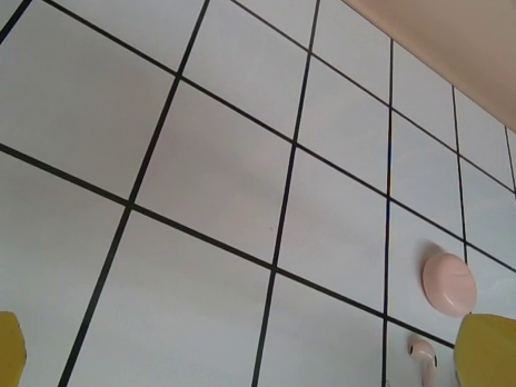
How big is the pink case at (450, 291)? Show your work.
Actual span ≈ 4.9 cm
Edges: (440, 254), (458, 316)
Span in the image = √((458 − 440)² + (316 − 254)²) = 65 px
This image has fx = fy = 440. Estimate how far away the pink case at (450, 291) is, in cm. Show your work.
Depth = focal length × actual span / span in the image = 440 × 4.9 / 65 = 33.2 cm
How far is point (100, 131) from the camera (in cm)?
25.1
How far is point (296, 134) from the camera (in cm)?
33.6
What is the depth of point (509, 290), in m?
0.411
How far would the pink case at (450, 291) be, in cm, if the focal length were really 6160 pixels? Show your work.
Depth = focal length × actual span / span in the image = 6160 × 4.9 / 65 = 464.4 cm
